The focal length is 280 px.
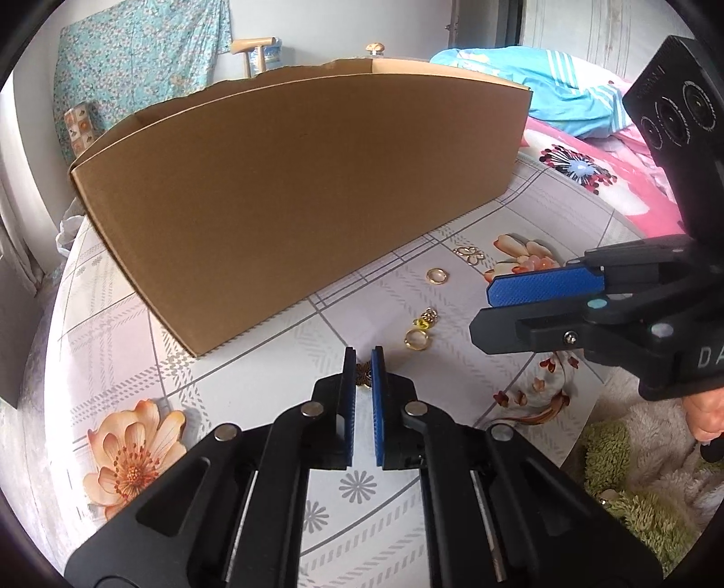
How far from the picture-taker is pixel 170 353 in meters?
0.129

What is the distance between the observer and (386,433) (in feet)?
0.239

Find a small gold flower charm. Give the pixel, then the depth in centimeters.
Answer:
(363, 376), 12.8 centimeters

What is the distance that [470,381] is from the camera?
12.5 centimetres

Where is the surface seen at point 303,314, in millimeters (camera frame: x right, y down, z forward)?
(-33, 14, 151)

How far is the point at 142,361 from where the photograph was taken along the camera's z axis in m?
0.123

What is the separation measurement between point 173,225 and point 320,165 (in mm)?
62

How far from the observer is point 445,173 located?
16.1cm

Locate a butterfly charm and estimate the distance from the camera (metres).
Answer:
(471,254), 0.186 metres

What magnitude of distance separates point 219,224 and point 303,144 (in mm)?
44

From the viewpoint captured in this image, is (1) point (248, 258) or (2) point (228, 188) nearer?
(2) point (228, 188)

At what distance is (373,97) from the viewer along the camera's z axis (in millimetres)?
94

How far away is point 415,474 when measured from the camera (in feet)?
0.317

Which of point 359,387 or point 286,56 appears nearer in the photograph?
point 359,387

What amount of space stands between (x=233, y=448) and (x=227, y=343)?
0.087m

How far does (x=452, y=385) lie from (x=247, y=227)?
0.116m

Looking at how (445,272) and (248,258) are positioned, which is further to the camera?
(445,272)

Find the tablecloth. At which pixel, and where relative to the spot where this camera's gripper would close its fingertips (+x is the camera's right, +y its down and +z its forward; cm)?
(254, 389), offset (-5.3, 1.4, -1.0)

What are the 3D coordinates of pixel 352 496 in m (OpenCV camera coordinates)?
(-0.005, 0.085, 0.090)

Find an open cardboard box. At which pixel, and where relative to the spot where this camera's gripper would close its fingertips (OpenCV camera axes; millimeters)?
(294,195), offset (-28, -73, -24)

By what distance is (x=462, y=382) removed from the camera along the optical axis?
0.125 metres

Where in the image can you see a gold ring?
[416,339]
